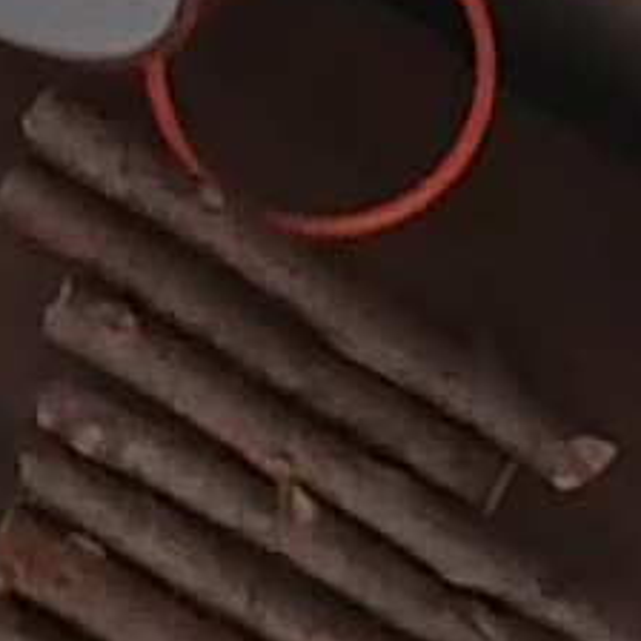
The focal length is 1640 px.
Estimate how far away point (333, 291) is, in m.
0.48
